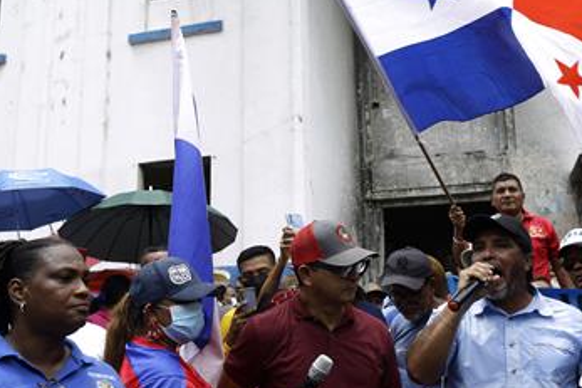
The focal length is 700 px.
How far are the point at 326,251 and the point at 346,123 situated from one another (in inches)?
299

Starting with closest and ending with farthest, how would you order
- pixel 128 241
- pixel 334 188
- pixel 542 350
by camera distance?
1. pixel 542 350
2. pixel 128 241
3. pixel 334 188

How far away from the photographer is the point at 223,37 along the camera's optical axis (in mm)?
9317

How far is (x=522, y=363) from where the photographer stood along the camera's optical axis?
8.83 feet

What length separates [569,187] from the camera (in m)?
9.38

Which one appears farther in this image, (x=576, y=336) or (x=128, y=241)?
(x=128, y=241)

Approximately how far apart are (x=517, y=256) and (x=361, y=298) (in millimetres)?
1317

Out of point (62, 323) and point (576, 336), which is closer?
point (62, 323)

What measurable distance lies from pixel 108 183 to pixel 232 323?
584 cm

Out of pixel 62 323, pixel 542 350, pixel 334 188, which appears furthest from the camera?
pixel 334 188

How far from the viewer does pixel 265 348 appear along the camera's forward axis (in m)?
2.80

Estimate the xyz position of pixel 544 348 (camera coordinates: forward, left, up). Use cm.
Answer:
(269, -99, -60)

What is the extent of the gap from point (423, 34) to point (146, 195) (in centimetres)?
291

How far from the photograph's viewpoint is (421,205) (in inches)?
401

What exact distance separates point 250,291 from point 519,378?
2572 millimetres

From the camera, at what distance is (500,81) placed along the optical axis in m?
4.52

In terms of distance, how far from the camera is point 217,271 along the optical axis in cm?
744

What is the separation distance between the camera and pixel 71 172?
377 inches

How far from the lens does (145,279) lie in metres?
2.87

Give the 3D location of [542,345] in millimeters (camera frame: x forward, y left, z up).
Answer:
(2701, -988, -593)

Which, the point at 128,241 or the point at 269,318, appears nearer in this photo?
the point at 269,318

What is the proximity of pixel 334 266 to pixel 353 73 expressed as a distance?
8576mm

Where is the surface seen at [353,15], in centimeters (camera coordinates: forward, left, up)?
(474, -42, 119)
